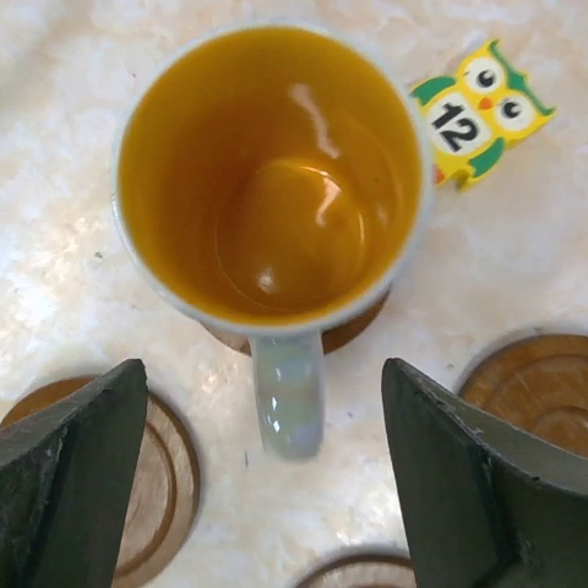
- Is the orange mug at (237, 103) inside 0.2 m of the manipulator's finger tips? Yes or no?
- yes
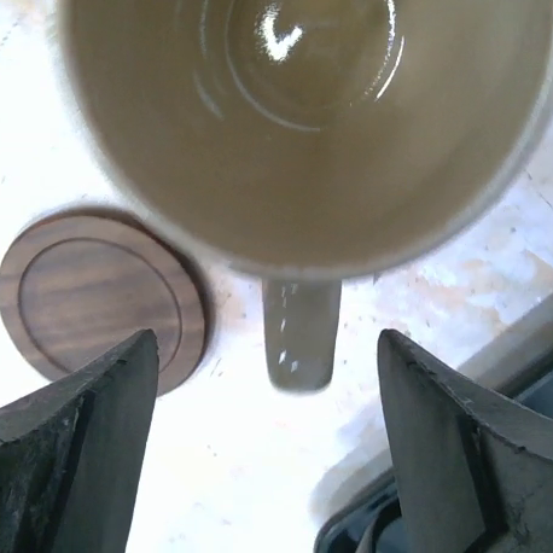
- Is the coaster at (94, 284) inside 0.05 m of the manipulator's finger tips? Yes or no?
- no
